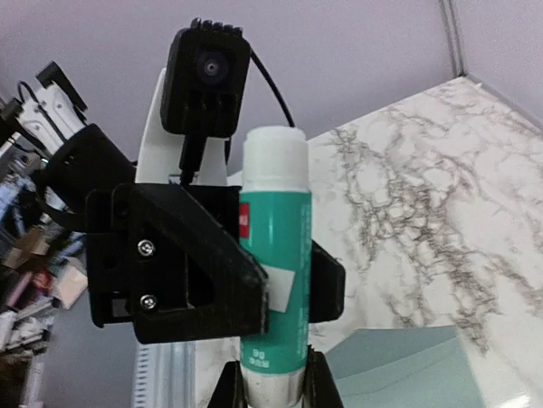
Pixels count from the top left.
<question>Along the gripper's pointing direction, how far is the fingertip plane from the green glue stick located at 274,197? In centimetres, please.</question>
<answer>Estimated 1.0cm.</answer>
